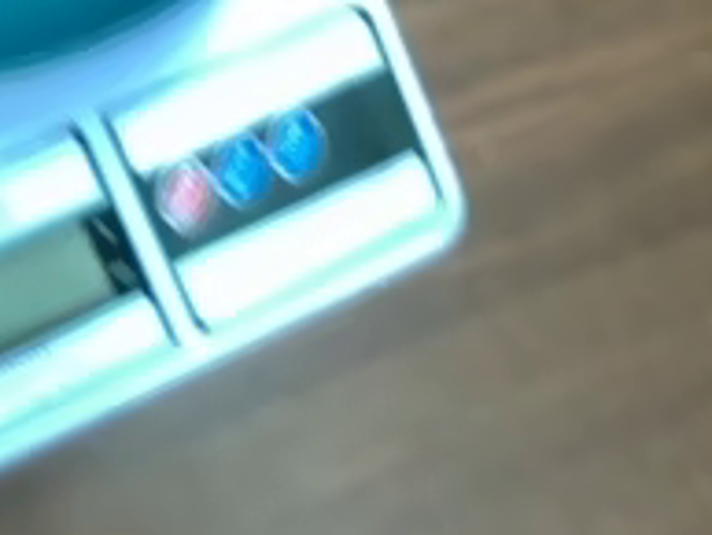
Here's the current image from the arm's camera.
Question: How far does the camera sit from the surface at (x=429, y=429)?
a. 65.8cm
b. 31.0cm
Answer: b

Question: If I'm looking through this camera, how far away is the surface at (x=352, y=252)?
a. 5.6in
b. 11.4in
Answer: b

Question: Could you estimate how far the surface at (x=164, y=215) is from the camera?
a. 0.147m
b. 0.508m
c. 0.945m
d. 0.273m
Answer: d

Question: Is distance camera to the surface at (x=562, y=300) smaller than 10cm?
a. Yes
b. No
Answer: b

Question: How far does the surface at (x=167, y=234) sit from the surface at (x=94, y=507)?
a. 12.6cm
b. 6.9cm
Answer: b

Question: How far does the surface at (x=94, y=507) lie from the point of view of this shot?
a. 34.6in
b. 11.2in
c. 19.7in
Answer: b

